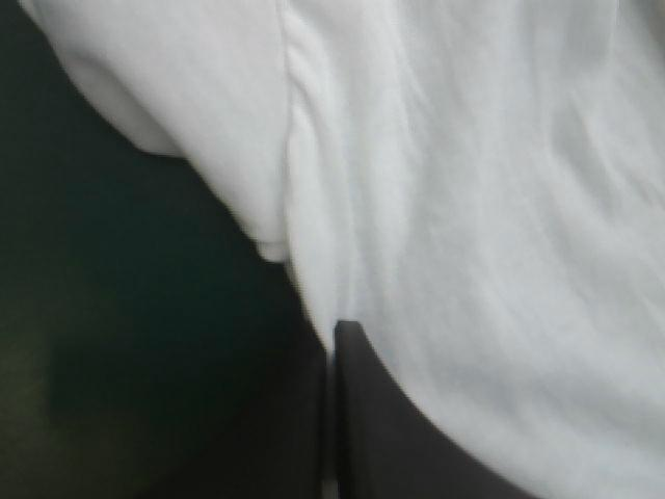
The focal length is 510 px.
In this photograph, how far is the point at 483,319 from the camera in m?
0.116

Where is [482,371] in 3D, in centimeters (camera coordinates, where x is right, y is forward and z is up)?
(3.5, 11.8, -3.4)

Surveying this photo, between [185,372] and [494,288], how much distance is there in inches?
2.81

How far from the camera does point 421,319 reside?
0.381ft

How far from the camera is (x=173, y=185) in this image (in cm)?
11.2

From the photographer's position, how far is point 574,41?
12.0 centimetres

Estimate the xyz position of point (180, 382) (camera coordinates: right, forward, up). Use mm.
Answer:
(-32, 113, -35)

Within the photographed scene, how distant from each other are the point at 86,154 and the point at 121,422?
2.28 inches

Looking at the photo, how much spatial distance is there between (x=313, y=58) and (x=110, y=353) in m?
0.077

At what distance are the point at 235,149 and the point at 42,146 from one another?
0.133ft

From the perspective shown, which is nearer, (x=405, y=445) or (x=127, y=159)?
(x=405, y=445)

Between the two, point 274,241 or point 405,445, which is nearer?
point 405,445

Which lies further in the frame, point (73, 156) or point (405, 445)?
point (73, 156)

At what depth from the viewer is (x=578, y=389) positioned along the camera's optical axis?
4.80 inches

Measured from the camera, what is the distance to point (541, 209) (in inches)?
4.72

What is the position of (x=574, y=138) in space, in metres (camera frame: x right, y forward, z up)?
(0.057, 0.121, 0.020)

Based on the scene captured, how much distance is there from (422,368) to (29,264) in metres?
0.088

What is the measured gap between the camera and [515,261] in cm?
11.9

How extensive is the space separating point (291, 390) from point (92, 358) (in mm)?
50

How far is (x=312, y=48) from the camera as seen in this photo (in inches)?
4.44

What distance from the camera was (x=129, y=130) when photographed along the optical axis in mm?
107
